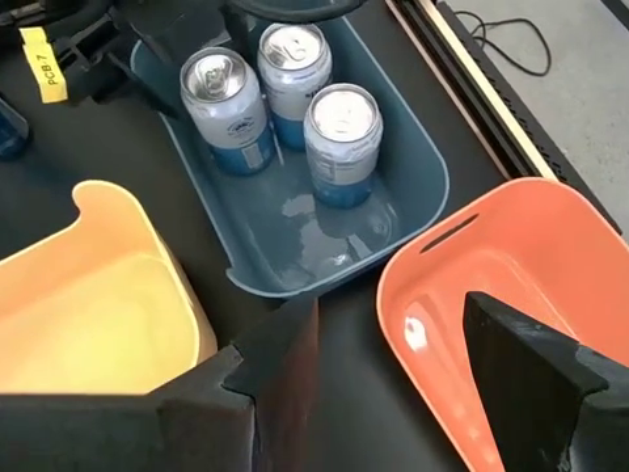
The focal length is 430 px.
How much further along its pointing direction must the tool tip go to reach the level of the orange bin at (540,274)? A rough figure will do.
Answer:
28 cm.
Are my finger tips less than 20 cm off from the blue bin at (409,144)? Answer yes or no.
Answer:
No.
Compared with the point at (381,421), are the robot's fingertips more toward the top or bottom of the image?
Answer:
Top.
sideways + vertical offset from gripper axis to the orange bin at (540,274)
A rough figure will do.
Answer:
17 cm right and 12 cm down.
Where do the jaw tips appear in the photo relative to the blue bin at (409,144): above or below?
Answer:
Below.
